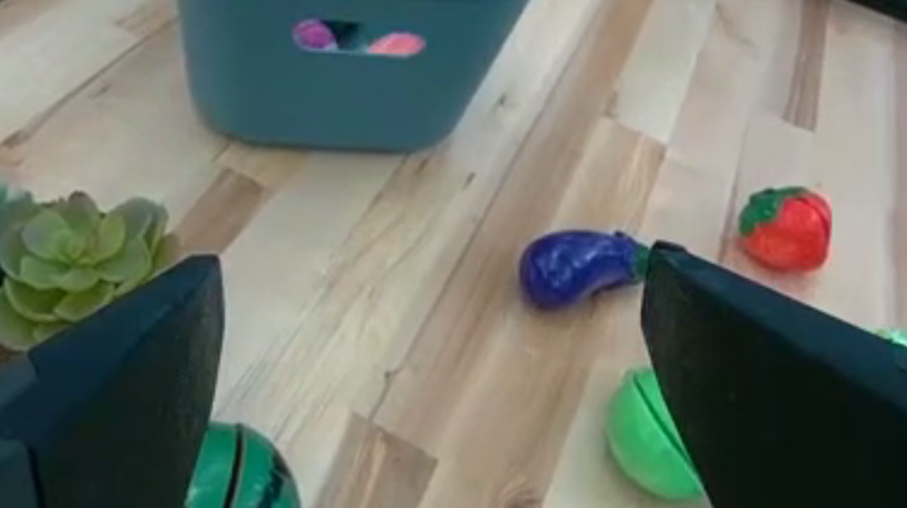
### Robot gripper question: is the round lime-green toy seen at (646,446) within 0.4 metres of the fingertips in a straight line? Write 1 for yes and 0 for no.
1

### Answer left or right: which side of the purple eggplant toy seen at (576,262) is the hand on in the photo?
left

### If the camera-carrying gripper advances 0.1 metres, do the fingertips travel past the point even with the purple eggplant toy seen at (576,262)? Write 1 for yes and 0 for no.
0

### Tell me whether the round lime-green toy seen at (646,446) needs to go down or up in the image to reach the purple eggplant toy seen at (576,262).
up

